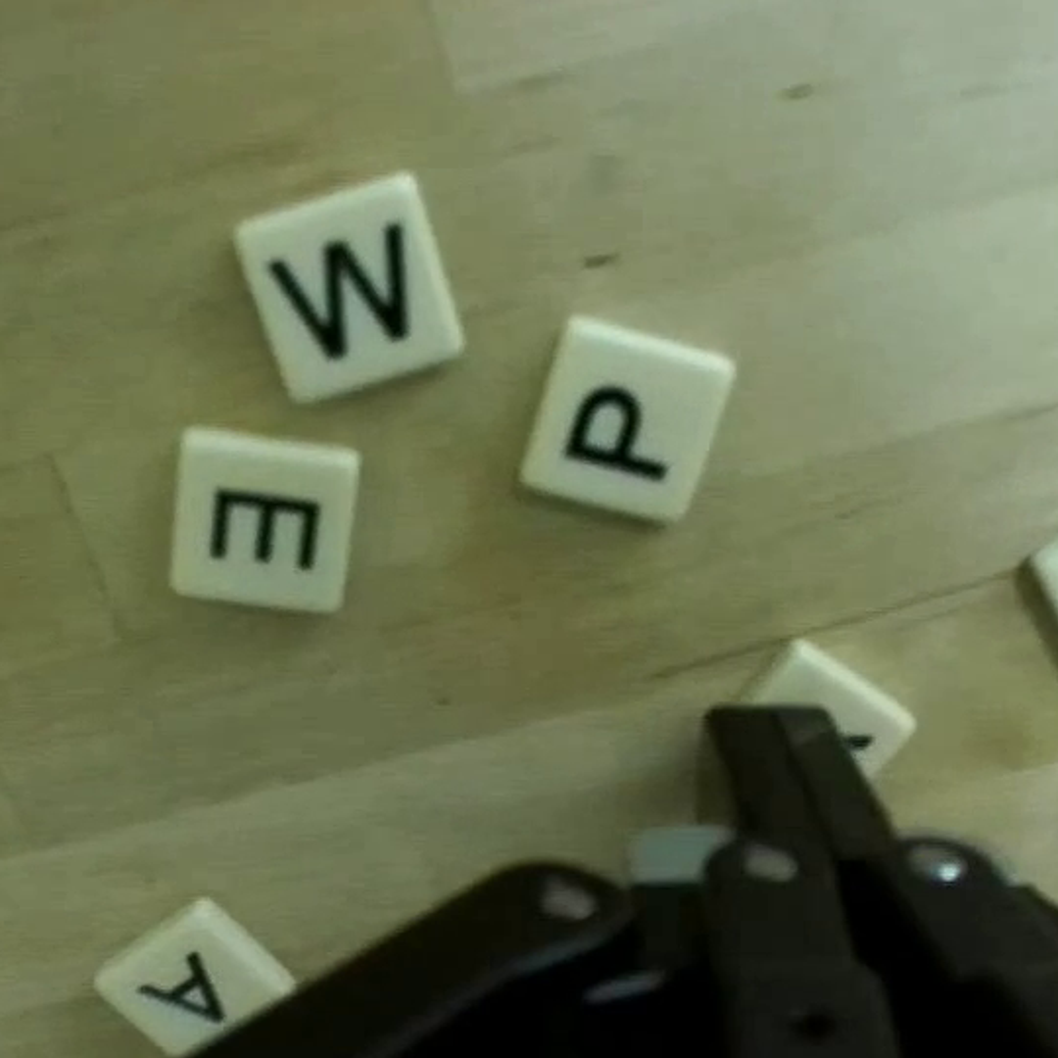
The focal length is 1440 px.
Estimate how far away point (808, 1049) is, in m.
0.094
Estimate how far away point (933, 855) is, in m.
0.128
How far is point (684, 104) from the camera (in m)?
0.141
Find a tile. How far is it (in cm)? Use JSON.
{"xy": [337, 255], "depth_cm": 14.1}
